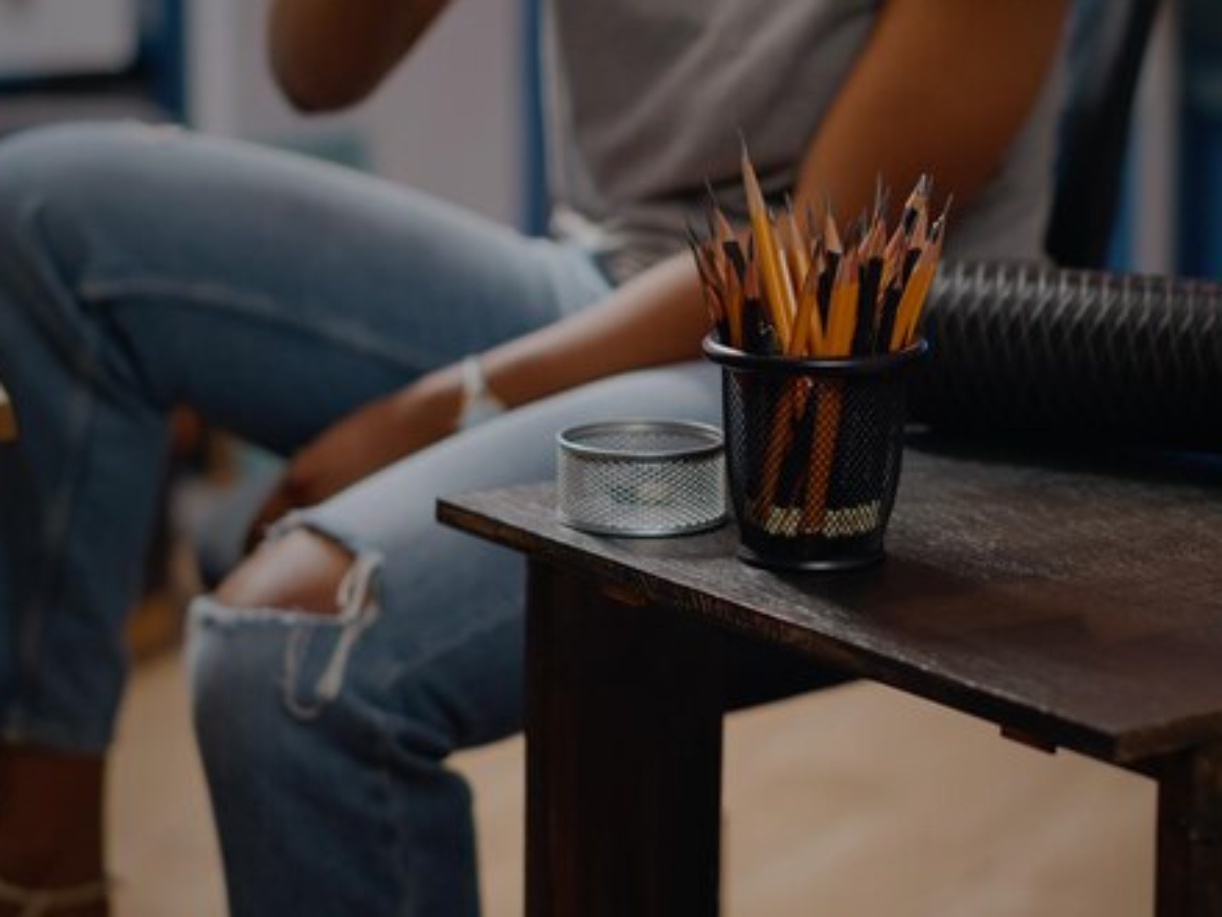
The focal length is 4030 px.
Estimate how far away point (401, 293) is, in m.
2.560
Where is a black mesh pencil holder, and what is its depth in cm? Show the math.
Location: (812, 454)
Edge pixels: (809, 568), (815, 359)
Size in pixels = √((815 - 809)² + (568 - 359)²) = 209 px
True size ≈ 9.7 cm
Distance from the camera = focal length · true size / size in pixels = 4030 · 9.7 / 209 = 187.0 cm
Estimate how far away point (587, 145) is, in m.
2.675
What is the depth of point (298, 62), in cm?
270.6
